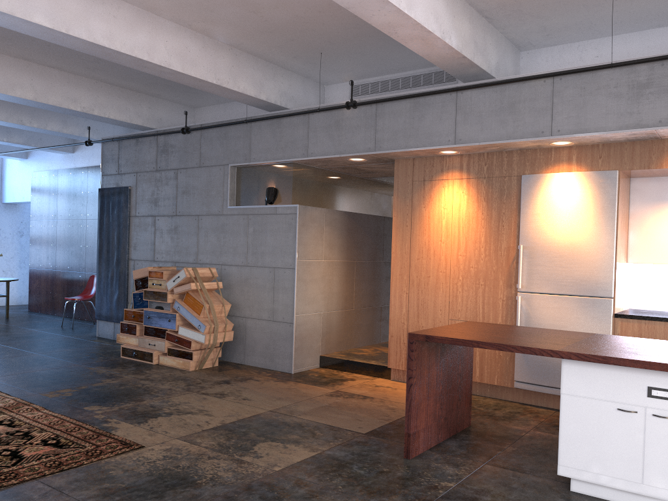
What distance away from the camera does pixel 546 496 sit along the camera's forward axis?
3779 mm

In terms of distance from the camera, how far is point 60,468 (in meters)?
3.97

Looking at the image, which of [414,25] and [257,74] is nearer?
[414,25]

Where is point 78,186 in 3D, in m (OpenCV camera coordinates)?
(-5.81, -1.60, 11.99)

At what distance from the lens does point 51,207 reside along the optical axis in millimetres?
12596

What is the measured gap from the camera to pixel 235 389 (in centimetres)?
642

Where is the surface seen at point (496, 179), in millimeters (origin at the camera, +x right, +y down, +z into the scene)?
(1513, -914, 6328)

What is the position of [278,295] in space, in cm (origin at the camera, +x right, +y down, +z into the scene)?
(-104, 42, 748)

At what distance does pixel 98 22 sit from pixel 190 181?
10.3ft

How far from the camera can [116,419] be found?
16.9ft

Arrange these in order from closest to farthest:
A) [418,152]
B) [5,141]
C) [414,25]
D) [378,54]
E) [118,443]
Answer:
[118,443] < [414,25] < [418,152] < [378,54] < [5,141]

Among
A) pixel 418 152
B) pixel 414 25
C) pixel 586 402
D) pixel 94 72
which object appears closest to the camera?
pixel 586 402

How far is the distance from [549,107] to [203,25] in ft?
12.3

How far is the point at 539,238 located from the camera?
236 inches

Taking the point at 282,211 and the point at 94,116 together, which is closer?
the point at 282,211

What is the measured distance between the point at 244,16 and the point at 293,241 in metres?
2.67

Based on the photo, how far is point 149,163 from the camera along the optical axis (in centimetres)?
901

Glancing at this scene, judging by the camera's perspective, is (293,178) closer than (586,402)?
No

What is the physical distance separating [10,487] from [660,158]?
586cm

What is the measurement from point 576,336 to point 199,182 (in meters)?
5.82

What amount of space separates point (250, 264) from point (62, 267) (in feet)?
21.8

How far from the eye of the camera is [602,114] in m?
5.26

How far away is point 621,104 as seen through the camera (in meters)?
5.17
